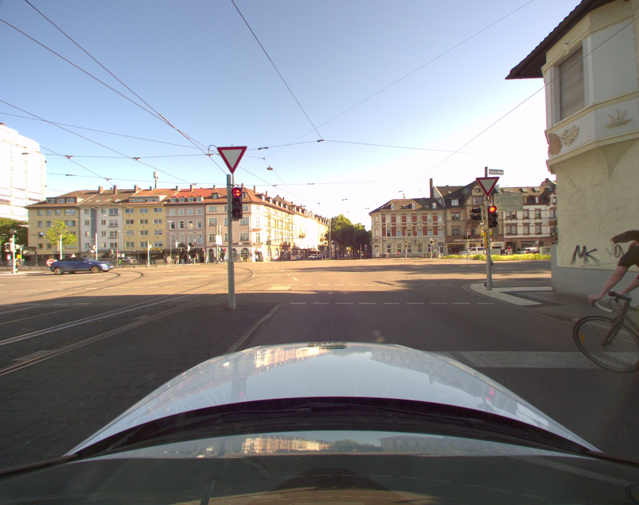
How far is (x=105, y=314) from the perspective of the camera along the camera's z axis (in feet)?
19.4

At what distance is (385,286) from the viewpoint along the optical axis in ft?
33.7

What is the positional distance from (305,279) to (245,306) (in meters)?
6.43

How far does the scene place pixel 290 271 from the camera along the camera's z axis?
1807 centimetres

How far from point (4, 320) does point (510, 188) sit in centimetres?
7815

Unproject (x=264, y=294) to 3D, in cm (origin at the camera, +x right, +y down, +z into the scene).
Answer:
(-204, 148, 825)

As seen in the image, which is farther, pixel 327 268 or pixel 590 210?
pixel 327 268

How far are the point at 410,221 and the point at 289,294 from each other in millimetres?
54575

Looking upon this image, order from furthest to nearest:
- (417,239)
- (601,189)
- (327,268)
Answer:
(417,239) > (327,268) > (601,189)

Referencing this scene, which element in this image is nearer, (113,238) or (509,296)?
(509,296)

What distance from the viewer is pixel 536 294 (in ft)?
24.9

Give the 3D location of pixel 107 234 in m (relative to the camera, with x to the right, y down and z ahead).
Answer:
(-52.93, -3.96, 58.58)

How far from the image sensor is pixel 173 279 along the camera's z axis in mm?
14584

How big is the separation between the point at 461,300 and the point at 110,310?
32.3ft

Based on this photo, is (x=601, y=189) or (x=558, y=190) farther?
(x=558, y=190)

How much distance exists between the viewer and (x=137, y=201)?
193ft

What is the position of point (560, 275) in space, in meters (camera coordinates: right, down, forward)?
(7.34, 0.75, 7.41)

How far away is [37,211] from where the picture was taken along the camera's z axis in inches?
2324

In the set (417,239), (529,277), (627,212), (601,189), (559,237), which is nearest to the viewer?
(627,212)

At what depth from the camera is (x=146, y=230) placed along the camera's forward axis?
58469mm

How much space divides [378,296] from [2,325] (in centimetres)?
911

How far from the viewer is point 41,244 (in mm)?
62113

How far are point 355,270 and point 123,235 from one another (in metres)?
65.4
